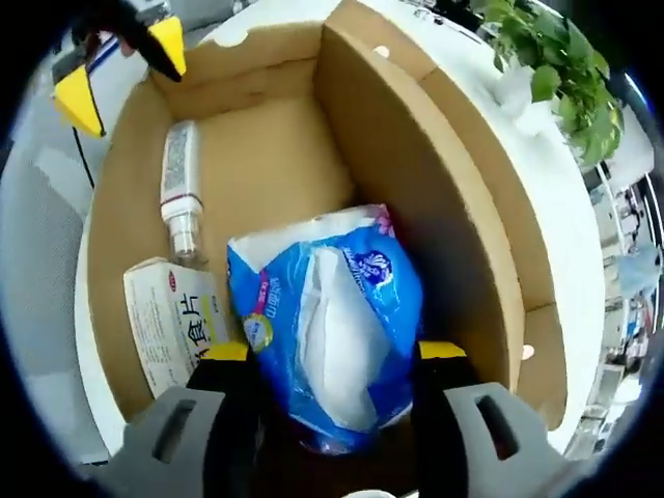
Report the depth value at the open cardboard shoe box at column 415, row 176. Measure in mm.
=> 95
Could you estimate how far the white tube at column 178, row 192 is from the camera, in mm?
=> 115
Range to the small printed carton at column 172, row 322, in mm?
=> 68
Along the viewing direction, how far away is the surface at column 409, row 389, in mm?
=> 75
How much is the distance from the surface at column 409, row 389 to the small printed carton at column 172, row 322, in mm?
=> 104
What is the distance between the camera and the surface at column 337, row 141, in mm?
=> 172
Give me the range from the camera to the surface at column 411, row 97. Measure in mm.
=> 91
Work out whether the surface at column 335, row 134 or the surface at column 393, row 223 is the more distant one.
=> surface at column 335, row 134
